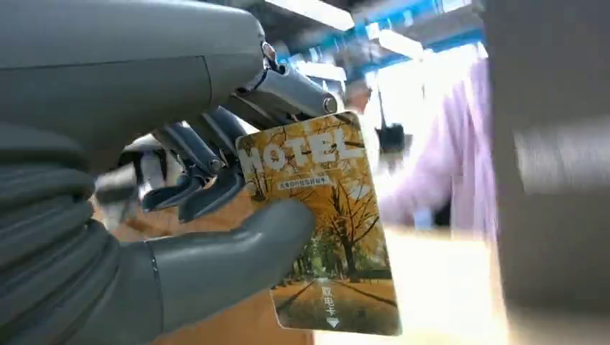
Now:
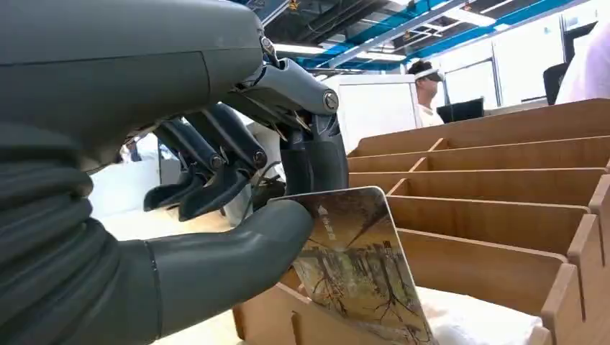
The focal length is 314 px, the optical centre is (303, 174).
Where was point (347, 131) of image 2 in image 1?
hidden
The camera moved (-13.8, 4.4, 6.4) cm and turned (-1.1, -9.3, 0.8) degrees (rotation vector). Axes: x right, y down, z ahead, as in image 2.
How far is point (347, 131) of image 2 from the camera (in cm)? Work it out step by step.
Same point in image 1: hidden, so can't triangulate
Depth ≈ 57.0 cm
